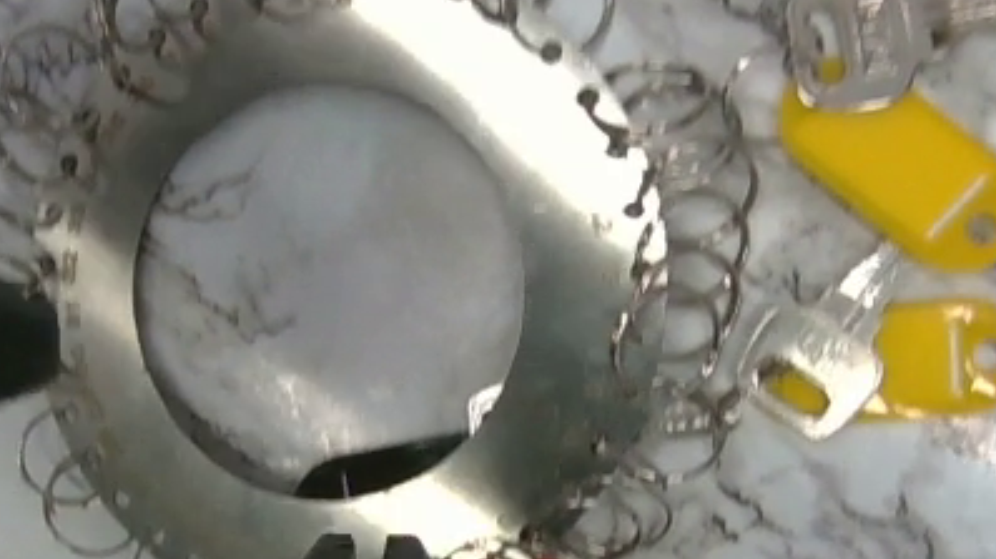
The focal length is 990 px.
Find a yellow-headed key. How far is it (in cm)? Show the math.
Location: (906, 166)
Opposite edges: (863, 217), (941, 113)
Apparent span = √((941 - 863)² + (217 - 113)²) = 130 px
Actual span ≈ 2.2 cm
Distance = focal length · actual span / apparent span = 990 · 2.2 / 130 = 16.8 cm
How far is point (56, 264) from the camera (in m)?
0.223
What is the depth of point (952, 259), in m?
0.175
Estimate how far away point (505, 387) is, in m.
0.197
